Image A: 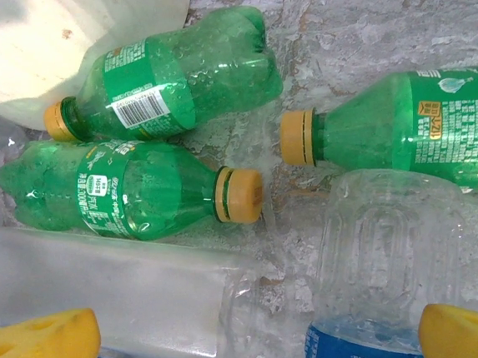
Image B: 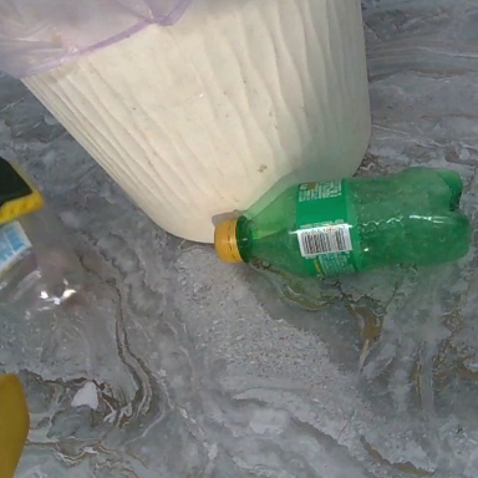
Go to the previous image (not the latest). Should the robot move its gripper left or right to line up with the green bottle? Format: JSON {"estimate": "left"}
